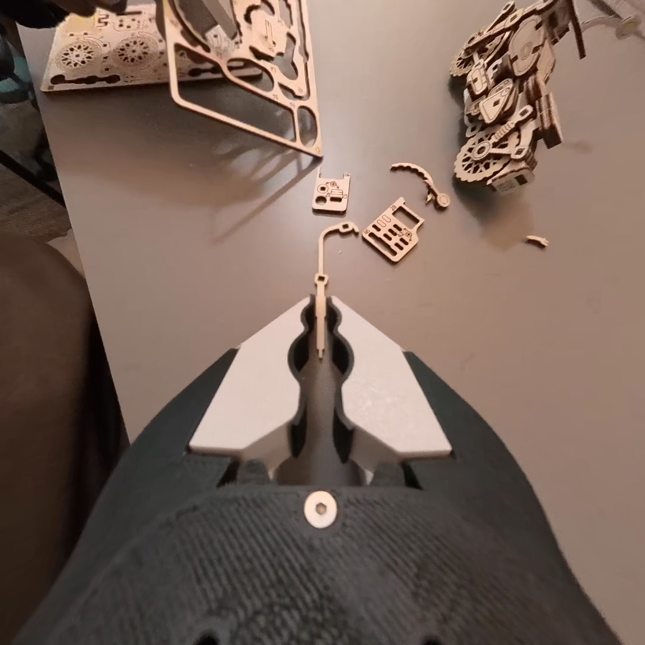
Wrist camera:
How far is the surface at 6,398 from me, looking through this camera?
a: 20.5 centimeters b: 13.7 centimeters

b: 13.7 centimeters

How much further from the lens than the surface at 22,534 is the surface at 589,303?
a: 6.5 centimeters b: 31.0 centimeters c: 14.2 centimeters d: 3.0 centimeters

d: 3.0 centimeters

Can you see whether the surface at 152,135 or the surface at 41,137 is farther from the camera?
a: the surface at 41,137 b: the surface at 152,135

a: the surface at 41,137

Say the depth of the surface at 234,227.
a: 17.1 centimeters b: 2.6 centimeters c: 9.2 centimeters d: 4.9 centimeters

a: 17.1 centimeters

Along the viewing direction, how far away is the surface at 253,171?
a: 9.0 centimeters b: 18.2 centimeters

b: 18.2 centimeters

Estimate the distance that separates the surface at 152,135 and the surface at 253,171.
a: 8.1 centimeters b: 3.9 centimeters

a: 8.1 centimeters

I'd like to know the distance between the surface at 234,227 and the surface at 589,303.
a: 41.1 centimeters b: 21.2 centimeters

b: 21.2 centimeters

